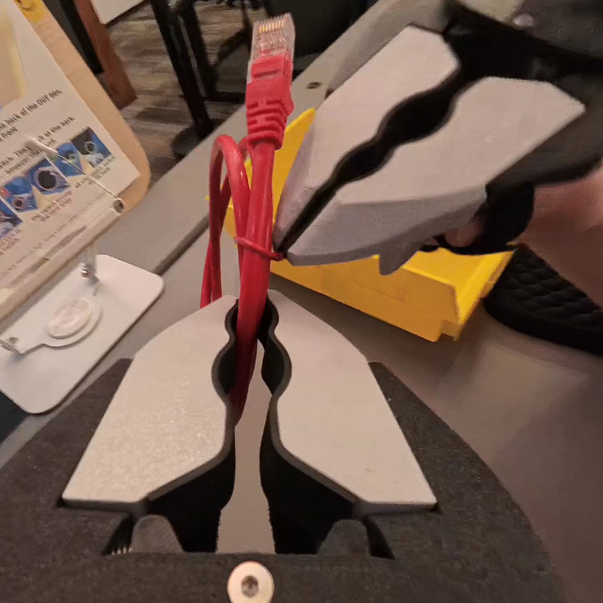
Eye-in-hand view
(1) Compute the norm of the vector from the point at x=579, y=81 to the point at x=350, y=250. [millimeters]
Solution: That's roughly 84 millimeters.
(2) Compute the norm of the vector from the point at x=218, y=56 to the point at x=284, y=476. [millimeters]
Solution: That's roughly 3343 millimeters.
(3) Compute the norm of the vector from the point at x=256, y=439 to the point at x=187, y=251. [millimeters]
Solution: That's roughly 301 millimeters.
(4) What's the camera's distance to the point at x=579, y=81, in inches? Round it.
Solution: The camera is 5 inches from the point at x=579, y=81.
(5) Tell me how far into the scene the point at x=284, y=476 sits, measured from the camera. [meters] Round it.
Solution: Its depth is about 0.07 meters.
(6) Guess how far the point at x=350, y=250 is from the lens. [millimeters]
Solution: 113 millimeters or so.
